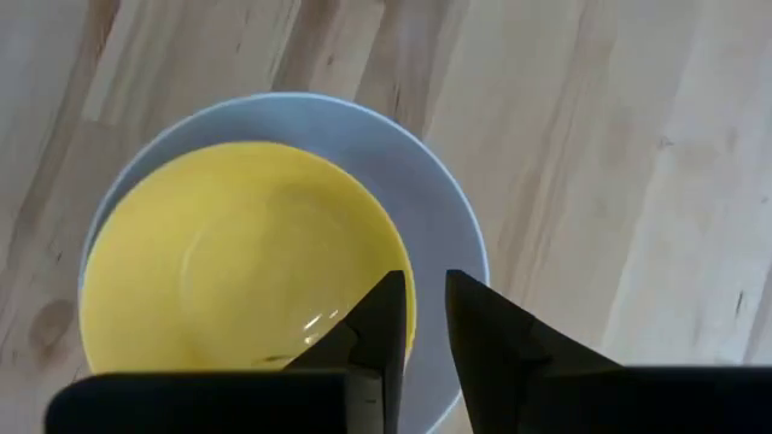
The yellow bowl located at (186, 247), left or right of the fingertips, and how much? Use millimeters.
94 mm to the left, more or less.
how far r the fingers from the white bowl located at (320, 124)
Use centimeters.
Looks like 9.6 cm.
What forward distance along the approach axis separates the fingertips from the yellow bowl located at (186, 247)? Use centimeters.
5.0 cm.
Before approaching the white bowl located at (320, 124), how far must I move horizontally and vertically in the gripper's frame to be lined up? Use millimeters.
It's 41 mm to the left and 34 mm up in the gripper's frame.
